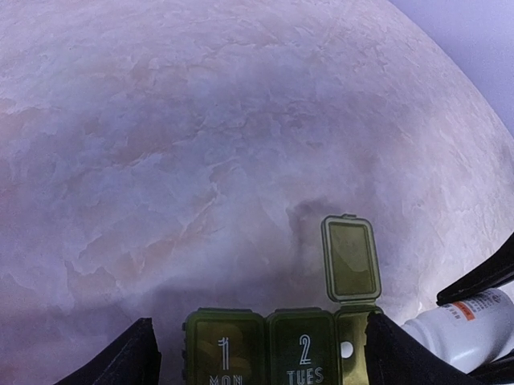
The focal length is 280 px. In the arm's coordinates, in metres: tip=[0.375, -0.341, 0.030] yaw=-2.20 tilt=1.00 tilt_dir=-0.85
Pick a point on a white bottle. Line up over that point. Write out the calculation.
White bottle: pixel (468, 333)
Going straight down, the gripper lands at: (261, 333)
Error right in the picture ≈ 0.063 m
Error up in the picture ≈ -0.011 m
Picture right, in the arm's axes = (cos(yaw), sin(yaw)) = (cos(-2.20), sin(-2.20)) = (-0.589, -0.808)
Picture up, in the arm's axes = (-sin(yaw), cos(yaw)) = (0.808, -0.589)
Move = error right × picture right + error up × picture up = 0.063 × (-0.589, -0.808) + (-0.011) × (0.808, -0.589) = (-0.046, -0.044) m
Target = tip + move = (0.375, -0.341) + (-0.046, -0.044) = (0.329, -0.385) m
Length of the move = √((-0.046)² + (-0.044)²) = 0.064 m
Lined up already (within 0.02 m)? 0.064 ≥ 0.02, so no
